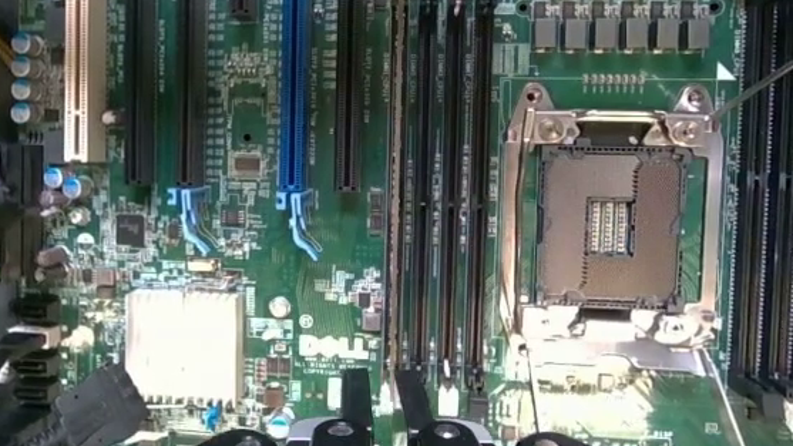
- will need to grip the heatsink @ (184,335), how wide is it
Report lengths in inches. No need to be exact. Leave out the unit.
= 2
